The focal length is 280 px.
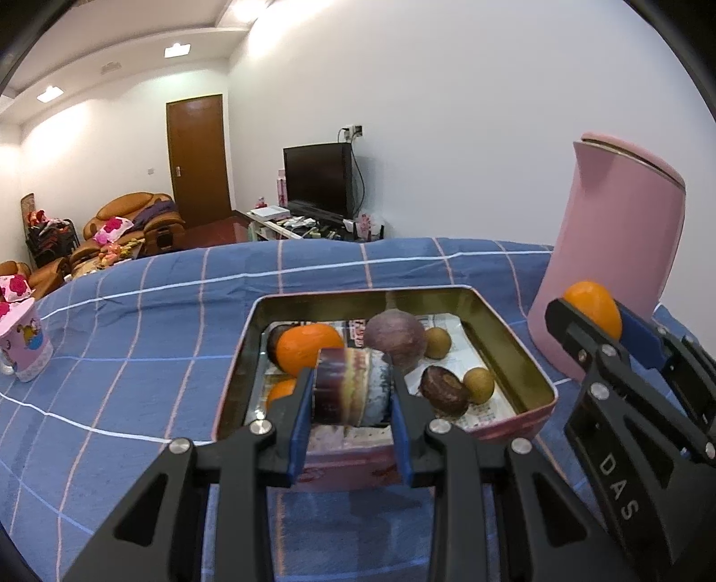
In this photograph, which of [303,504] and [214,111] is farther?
[214,111]

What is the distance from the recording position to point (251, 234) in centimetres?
237.0

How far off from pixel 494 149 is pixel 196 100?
4.238m

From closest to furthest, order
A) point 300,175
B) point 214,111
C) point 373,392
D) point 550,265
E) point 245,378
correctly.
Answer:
point 373,392
point 245,378
point 550,265
point 300,175
point 214,111

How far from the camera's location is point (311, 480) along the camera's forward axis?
0.399 feet

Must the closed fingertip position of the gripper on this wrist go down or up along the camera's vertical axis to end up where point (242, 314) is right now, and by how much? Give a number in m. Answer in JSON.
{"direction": "up", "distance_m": 0.026}

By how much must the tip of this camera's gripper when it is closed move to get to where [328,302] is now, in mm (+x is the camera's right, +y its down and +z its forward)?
(-18, -38, 112)

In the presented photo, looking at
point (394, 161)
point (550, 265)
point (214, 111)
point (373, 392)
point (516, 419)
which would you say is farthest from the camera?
point (214, 111)

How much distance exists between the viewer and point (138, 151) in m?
2.577

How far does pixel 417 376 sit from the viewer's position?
0.699 feet

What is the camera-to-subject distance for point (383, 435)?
16.7 cm

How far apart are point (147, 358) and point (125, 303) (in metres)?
0.094

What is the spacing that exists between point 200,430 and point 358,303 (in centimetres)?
17.1

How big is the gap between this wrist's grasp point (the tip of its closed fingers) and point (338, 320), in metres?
0.130

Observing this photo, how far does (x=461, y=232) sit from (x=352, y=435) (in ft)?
3.758

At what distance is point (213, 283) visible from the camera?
269mm

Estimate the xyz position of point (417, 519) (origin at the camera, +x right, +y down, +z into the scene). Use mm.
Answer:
(38, 120, 116)

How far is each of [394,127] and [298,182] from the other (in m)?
0.865

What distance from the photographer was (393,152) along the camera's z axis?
4.103ft

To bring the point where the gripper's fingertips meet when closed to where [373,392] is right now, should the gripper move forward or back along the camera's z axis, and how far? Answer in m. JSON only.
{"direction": "back", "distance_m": 0.032}

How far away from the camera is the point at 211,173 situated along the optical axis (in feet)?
11.527

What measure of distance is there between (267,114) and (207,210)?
2116 mm

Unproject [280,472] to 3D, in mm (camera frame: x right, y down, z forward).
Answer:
(-19, 45, 63)

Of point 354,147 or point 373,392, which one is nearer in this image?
point 373,392

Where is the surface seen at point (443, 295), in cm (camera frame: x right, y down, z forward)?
(9.0, -1.0, 25.1)

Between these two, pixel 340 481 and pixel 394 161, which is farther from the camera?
pixel 394 161

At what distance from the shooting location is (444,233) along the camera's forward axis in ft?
3.919
